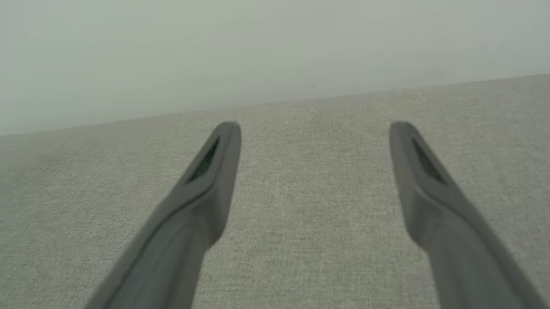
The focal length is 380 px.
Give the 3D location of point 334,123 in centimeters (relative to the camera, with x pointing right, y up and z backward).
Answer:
(6.0, 3.2, -38.0)

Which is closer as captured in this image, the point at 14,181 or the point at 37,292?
the point at 37,292

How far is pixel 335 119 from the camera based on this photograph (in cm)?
38.6

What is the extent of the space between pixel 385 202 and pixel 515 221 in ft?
0.272

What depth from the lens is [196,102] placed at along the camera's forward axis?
0.675 m

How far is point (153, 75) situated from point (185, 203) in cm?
62.3

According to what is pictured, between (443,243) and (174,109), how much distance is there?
0.661 m

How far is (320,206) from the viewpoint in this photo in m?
0.279

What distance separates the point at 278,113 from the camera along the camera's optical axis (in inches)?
16.94

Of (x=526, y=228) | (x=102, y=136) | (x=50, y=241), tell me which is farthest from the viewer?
(x=102, y=136)

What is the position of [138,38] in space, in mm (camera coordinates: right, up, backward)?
(-223, 190, -622)

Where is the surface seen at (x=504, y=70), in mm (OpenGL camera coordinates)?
(352, 128, -540)

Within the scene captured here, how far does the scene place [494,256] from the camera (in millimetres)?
66

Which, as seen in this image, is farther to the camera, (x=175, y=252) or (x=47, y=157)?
(x=47, y=157)

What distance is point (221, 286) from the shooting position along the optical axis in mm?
245

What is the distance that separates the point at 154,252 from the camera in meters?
0.074

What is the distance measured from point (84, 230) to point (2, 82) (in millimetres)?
572

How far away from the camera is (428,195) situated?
0.080 m

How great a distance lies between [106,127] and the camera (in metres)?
0.517

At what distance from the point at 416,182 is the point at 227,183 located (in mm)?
44

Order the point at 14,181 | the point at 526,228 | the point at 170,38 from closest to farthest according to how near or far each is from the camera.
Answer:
the point at 526,228 → the point at 14,181 → the point at 170,38

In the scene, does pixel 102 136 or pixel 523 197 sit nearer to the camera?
pixel 523 197
